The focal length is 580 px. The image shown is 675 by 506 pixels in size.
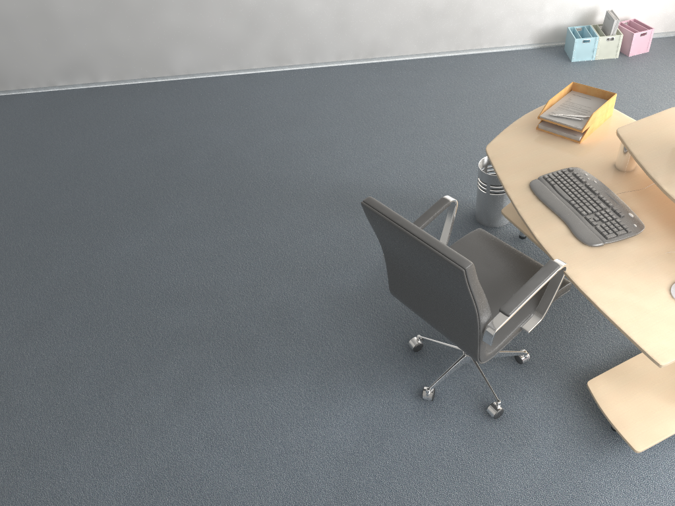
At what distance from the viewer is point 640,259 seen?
6.94ft

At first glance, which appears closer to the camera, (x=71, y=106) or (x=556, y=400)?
(x=556, y=400)

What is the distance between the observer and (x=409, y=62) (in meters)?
5.15

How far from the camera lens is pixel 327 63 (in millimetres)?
5261

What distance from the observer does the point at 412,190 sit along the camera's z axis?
377 cm

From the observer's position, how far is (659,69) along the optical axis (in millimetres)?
4562

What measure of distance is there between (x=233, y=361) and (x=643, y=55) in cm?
413

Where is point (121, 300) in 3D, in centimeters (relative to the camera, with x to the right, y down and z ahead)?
(-123, 27, 333)

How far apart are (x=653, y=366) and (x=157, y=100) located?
436 centimetres

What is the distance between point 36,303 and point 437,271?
2550 mm

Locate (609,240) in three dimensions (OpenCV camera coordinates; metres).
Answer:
(1.01, -0.05, 2.18)

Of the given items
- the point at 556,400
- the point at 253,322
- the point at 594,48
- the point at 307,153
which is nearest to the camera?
the point at 556,400

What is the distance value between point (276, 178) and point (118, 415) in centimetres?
192

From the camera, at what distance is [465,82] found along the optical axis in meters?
4.76

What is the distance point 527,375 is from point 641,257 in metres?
0.80

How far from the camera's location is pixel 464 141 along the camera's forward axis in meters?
4.12

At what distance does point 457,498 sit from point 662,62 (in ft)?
13.2

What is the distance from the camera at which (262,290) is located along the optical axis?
3256 mm

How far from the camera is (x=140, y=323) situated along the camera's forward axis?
317cm

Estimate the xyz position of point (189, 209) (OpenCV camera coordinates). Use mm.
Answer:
(-986, -288, 3894)

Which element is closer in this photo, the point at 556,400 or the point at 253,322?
the point at 556,400

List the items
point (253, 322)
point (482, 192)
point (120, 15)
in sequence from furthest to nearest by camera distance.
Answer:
point (120, 15) → point (482, 192) → point (253, 322)

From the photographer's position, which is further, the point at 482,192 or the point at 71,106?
the point at 71,106
